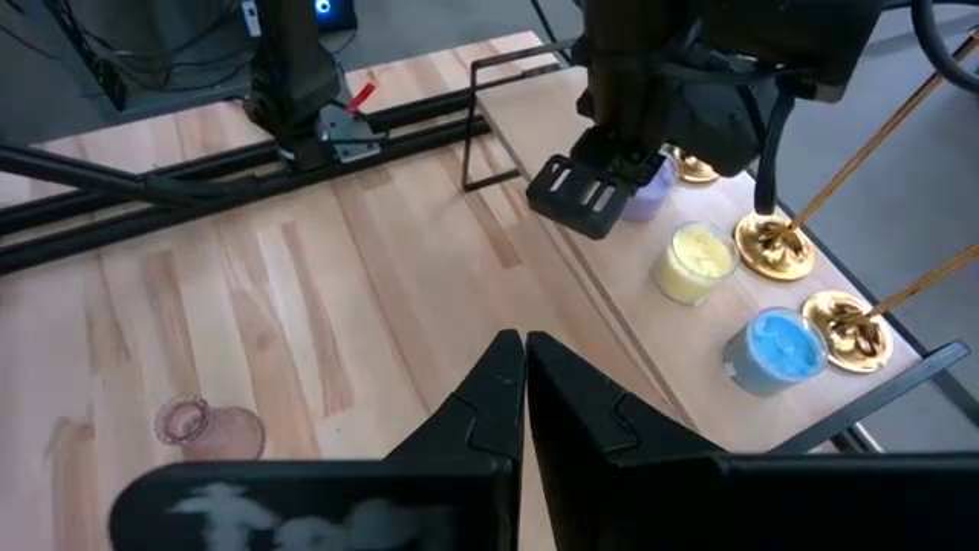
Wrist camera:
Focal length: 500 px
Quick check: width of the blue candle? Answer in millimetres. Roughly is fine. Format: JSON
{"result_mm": 63}
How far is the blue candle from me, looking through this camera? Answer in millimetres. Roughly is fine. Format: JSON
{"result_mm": 334}
